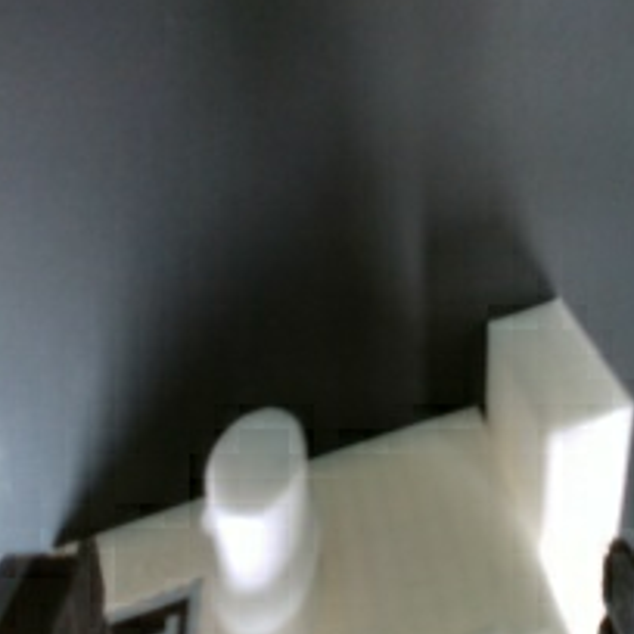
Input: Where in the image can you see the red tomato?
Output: No red tomato visible.
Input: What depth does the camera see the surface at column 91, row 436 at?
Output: About 5.0 inches.
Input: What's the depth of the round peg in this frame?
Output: About 3.6 inches.
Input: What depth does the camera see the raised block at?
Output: About 4.3 inches.
